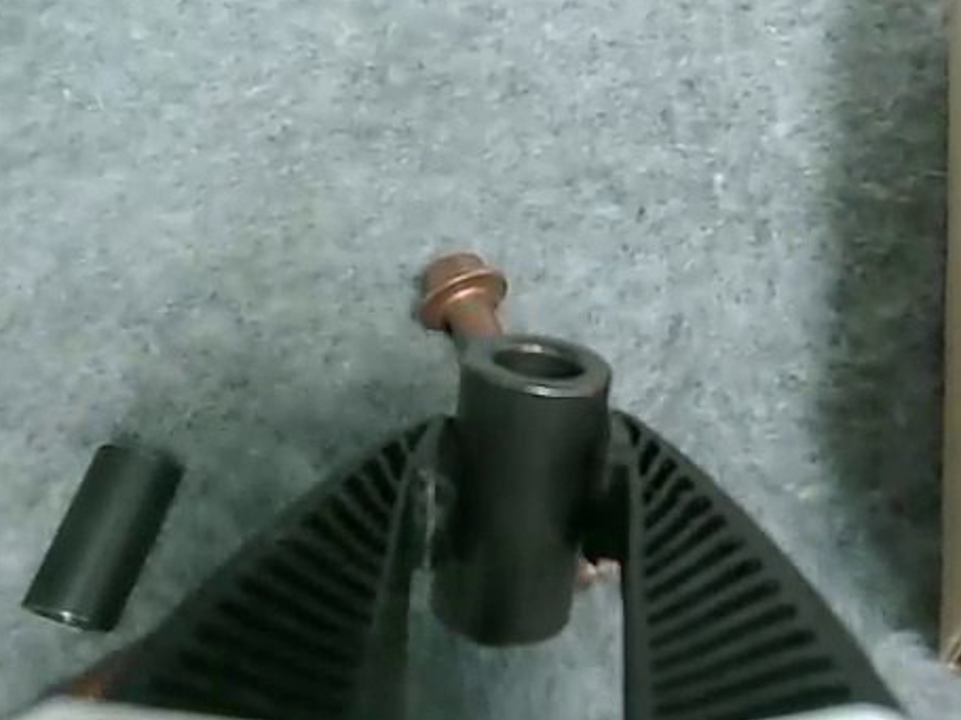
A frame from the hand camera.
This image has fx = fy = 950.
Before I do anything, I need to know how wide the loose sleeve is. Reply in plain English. Around 1.8 cm, I'd say.
